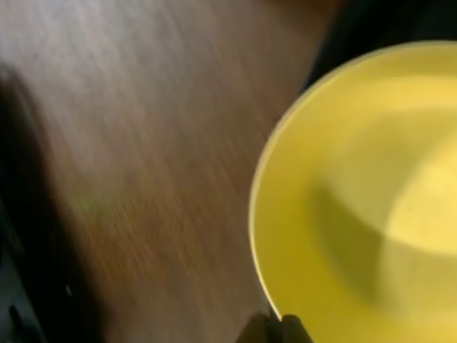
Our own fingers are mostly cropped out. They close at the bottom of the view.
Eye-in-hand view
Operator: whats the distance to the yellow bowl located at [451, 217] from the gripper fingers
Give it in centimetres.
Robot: about 10.8 centimeters
